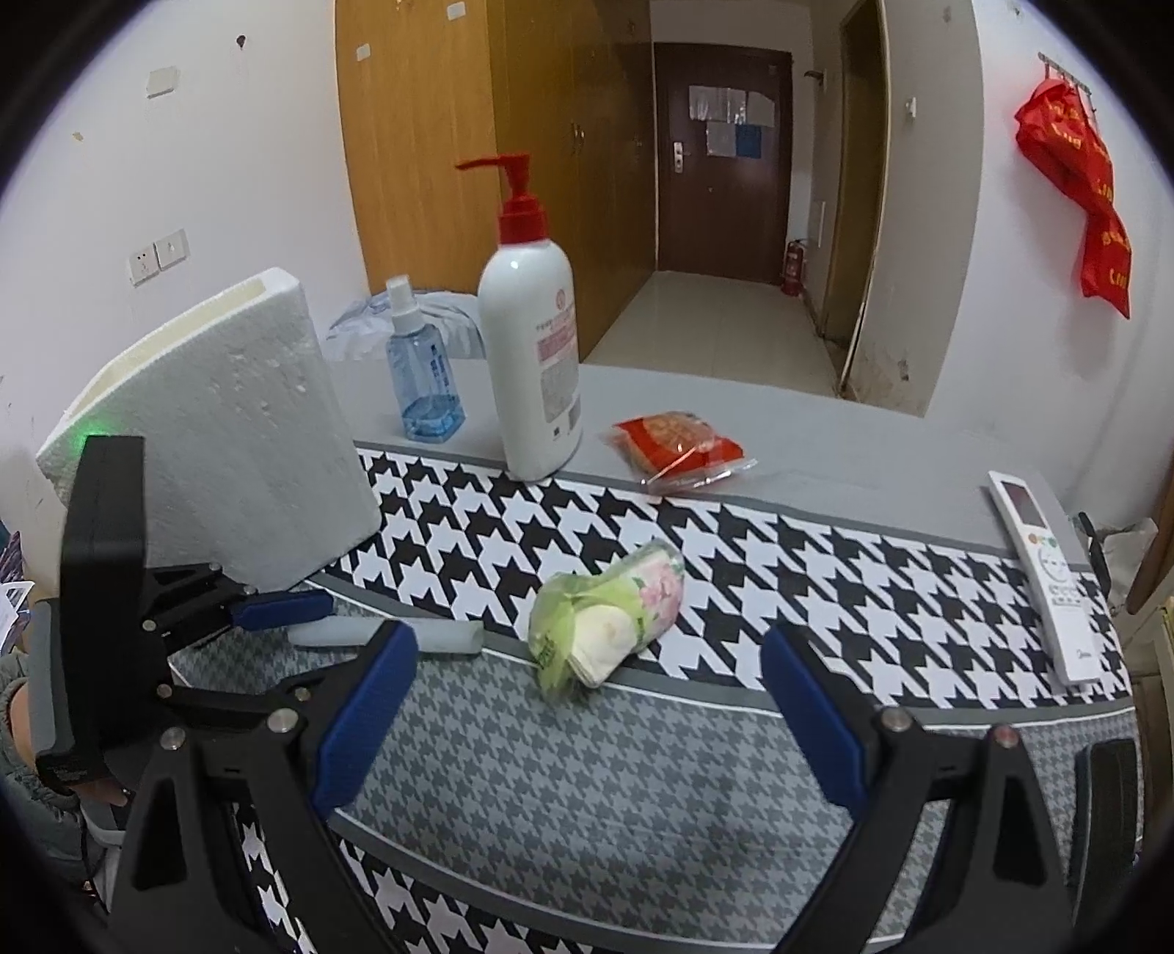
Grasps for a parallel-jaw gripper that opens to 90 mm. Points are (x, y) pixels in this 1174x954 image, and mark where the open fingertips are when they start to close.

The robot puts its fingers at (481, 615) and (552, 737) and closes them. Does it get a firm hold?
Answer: No

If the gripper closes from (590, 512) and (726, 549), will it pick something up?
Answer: No

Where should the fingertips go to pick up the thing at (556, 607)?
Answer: [[531, 595], [688, 652]]

